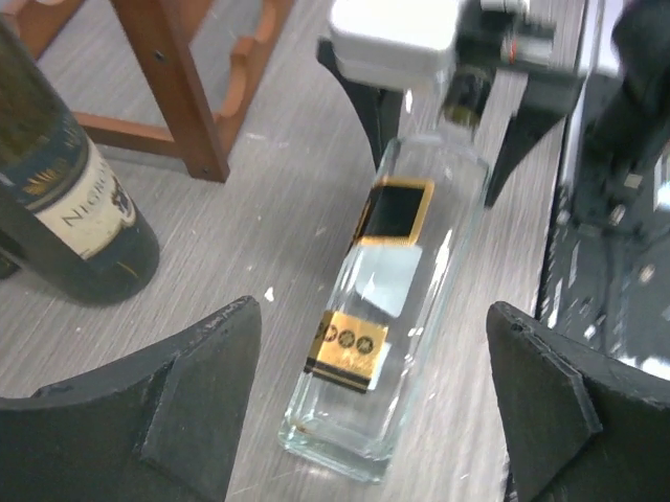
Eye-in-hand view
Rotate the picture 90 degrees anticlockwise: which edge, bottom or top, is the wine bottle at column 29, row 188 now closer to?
bottom
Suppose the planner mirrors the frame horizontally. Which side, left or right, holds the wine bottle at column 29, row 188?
right
